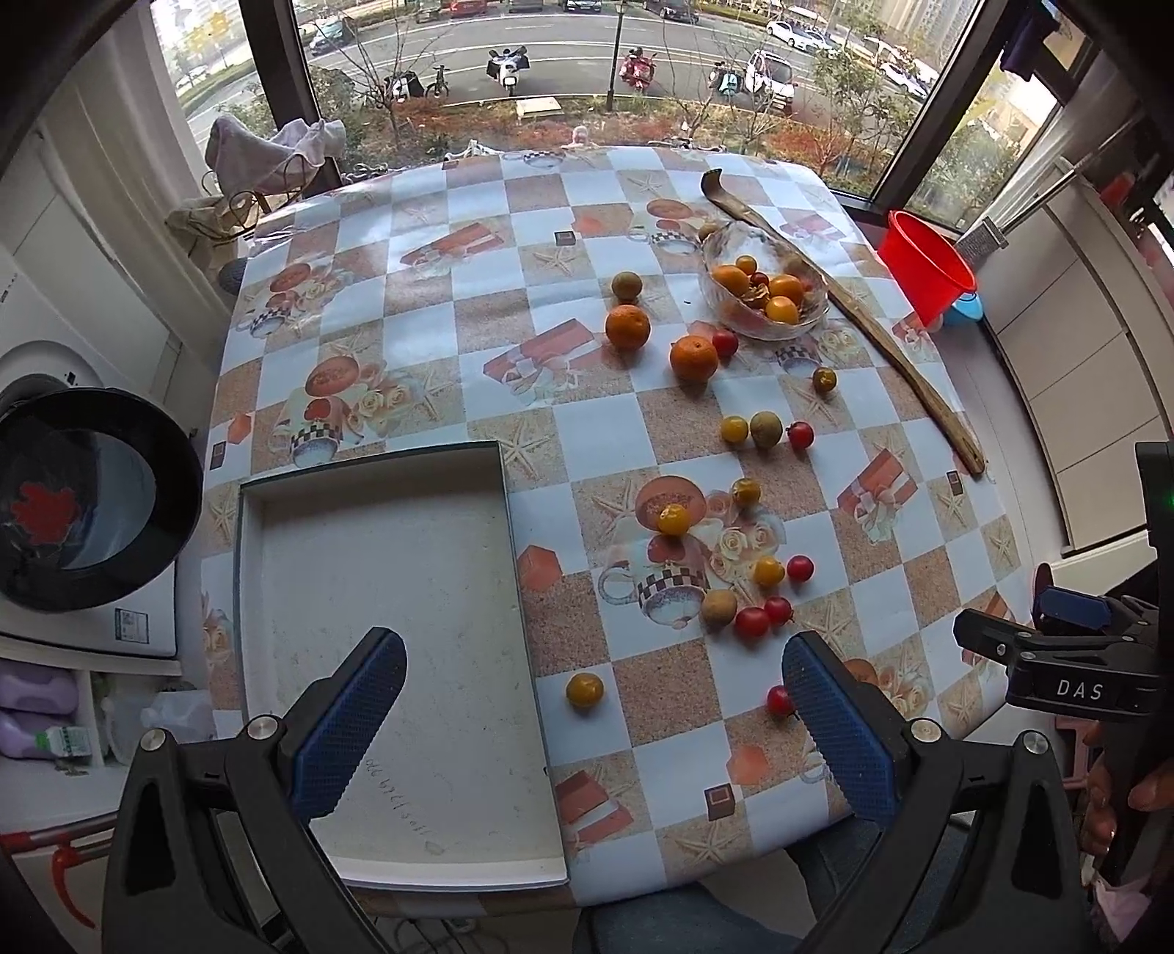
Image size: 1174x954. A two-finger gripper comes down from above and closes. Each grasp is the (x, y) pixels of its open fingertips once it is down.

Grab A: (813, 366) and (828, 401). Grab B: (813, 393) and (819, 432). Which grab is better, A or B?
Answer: A

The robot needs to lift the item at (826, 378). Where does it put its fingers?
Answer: [[804, 367], [837, 401]]

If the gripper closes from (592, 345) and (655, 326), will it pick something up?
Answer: Yes

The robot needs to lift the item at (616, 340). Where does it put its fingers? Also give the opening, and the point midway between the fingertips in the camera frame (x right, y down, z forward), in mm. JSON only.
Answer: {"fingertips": [[592, 329], [660, 344]], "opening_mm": 57, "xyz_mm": [29, -137, 357]}

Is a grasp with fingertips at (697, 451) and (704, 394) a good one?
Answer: No

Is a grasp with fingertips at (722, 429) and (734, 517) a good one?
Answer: No

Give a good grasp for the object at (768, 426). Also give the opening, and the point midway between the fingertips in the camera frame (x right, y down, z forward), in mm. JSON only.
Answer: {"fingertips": [[745, 408], [751, 459]], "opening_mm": 45, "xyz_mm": [124, -54, 341]}

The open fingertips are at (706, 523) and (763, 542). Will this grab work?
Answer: No

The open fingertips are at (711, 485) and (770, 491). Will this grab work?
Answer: Yes

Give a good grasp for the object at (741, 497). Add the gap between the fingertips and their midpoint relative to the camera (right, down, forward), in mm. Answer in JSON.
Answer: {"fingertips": [[723, 473], [759, 517]], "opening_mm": 43, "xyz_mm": [112, -5, 326]}

